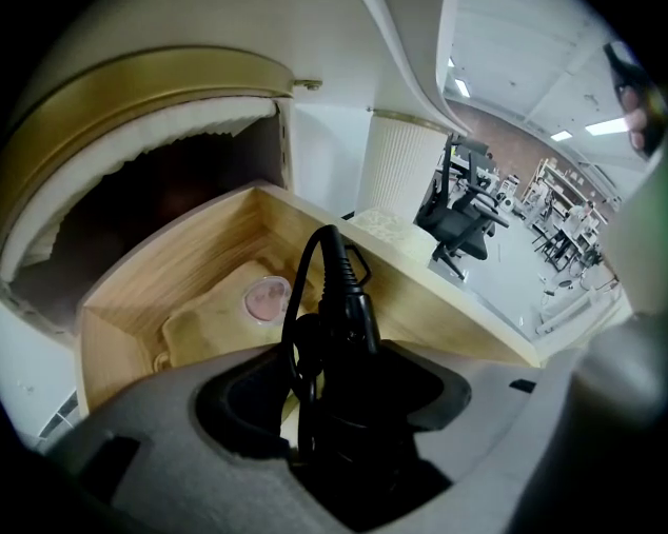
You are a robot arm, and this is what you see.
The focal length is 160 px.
### Checking: how far is the surface at (x=200, y=265) from the black hair dryer @ (x=340, y=309)? In mm, please. Roughly is fine.
145

### How much extra depth does the open drawer @ (x=188, y=273) have over the black hair dryer @ (x=340, y=309)? In mm, please. Roughly is fine.
31

### Can you tell if the surface at (x=438, y=323) is closer to the camera than the surface at (x=285, y=237)? Return a boolean.
true

### Say the depth of the surface at (x=388, y=149). In mm, please. Roughly is fine.
437

